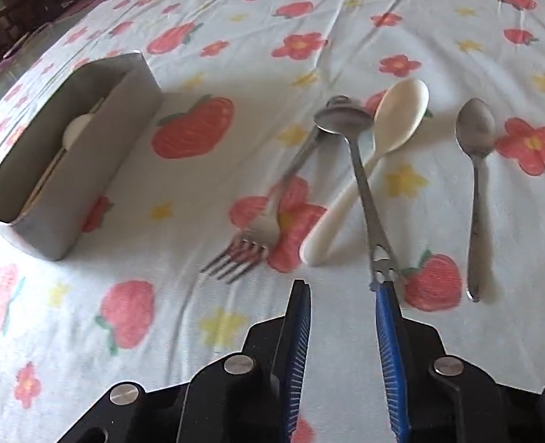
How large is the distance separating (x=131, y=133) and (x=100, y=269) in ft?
0.438

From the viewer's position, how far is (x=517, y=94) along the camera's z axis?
240mm

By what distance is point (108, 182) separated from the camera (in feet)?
1.015

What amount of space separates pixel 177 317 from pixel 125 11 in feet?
2.232

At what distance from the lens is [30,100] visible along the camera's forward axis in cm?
52.2

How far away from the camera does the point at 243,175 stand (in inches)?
10.53

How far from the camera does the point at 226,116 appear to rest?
314 mm

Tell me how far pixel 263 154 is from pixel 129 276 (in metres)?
0.130

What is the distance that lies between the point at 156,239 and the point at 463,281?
198mm

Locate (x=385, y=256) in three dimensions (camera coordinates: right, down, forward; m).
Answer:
(0.061, 0.019, 0.201)

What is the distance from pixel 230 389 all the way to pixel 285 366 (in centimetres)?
1.5

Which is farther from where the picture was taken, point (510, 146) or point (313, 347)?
point (510, 146)

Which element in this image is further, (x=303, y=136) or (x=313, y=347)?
(x=303, y=136)

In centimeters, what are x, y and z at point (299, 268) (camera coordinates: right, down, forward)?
(1.5, 2.7, 21.3)

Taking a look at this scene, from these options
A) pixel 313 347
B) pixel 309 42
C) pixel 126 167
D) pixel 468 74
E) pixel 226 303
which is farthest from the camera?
pixel 309 42

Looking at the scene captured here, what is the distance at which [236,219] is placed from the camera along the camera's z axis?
24.7cm

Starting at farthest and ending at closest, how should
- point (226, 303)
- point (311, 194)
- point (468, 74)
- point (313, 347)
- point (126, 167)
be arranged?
point (126, 167) → point (468, 74) → point (311, 194) → point (226, 303) → point (313, 347)

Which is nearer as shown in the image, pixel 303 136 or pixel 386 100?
pixel 386 100

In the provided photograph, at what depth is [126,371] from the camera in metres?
0.206

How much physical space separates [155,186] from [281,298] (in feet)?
0.481

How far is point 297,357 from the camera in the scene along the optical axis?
0.088 meters

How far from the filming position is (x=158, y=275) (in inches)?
9.44

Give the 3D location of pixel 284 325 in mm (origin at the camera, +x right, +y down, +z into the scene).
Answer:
(2, 27, 96)
